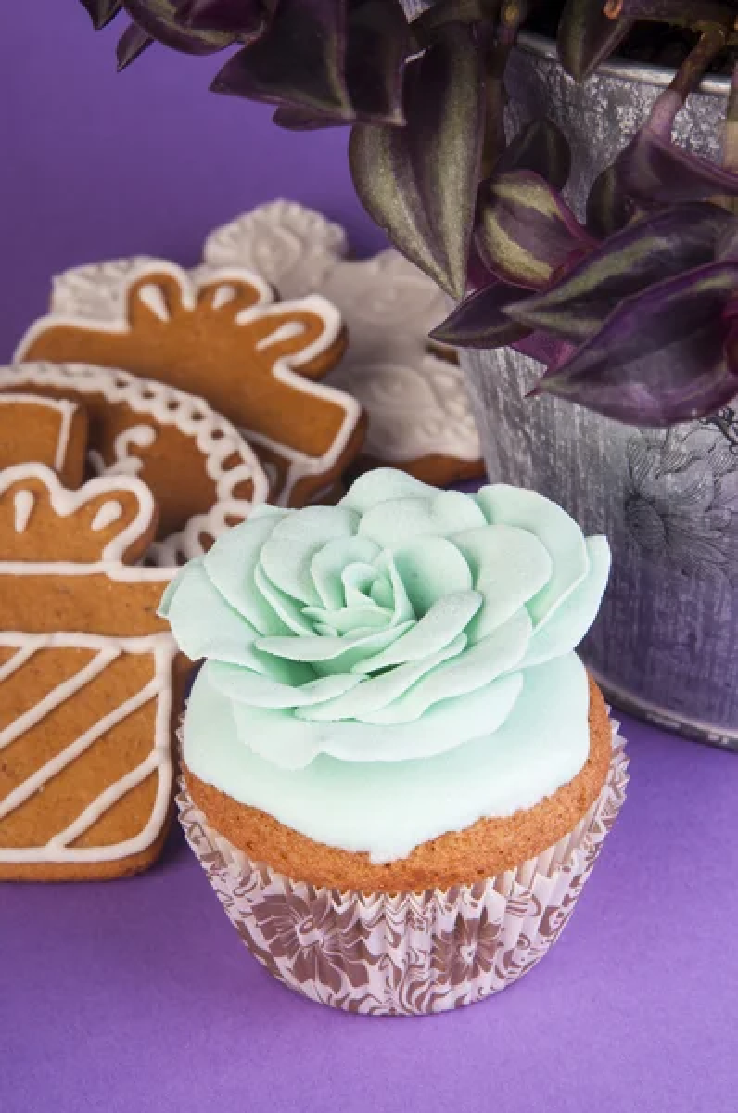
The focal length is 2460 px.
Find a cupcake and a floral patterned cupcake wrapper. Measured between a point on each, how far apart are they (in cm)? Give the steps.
Cupcake: at (395, 737), depth: about 35.9 cm
Floral patterned cupcake wrapper: at (407, 924), depth: about 37.5 cm
Gap across the image: about 3.0 cm
Depth gap = 37.5 - 35.9 = 1.6 cm
Distance = sqrt(gap across the image^2 + depth gap^2) = sqrt(3.0^2 + 1.6^2) = 3.4 cm
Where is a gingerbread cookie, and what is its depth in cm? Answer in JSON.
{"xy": [223, 360], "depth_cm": 49.4}
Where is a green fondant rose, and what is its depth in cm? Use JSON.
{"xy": [386, 614], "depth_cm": 36.8}
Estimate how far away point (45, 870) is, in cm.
41.7
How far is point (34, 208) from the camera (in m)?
0.589
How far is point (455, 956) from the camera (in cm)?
38.4
